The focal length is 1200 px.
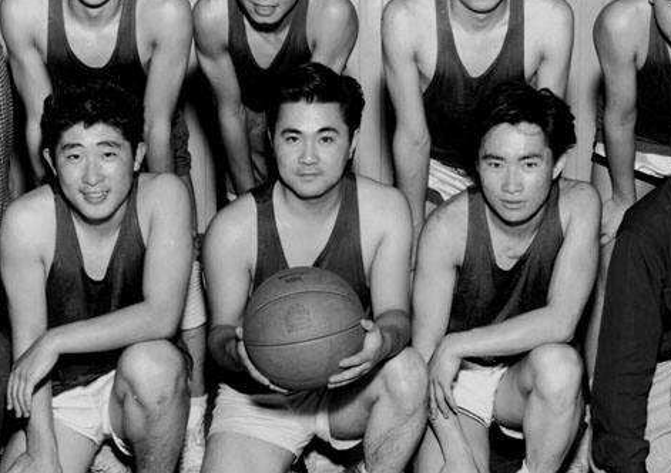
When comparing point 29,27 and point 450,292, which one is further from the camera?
point 29,27

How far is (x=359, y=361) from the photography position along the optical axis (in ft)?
10.2

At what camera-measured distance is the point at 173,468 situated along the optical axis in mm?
3446

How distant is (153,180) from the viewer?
3480 mm

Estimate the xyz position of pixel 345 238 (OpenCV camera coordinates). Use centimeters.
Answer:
(3, 1, 343)

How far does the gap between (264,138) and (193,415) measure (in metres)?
1.12

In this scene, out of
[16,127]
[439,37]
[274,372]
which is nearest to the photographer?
[274,372]

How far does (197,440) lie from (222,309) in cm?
72

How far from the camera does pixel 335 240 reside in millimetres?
3424

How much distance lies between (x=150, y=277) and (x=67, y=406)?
1.56 feet

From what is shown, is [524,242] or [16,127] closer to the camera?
[524,242]

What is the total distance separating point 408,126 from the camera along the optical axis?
161 inches

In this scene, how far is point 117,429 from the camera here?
347cm

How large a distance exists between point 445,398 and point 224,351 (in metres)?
0.64

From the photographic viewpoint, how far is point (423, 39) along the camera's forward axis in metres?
4.11

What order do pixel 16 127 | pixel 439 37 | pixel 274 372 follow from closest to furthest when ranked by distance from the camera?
pixel 274 372 → pixel 439 37 → pixel 16 127

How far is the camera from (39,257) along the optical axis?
3.37 metres

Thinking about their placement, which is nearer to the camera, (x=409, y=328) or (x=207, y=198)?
(x=409, y=328)

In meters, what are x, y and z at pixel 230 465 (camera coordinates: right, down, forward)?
(-0.30, 0.65, 3.40)

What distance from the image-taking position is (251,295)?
334 cm

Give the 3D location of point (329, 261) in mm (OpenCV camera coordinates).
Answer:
(-17, 71, 3430)

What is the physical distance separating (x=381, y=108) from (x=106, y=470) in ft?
9.79

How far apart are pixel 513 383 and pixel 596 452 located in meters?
0.30
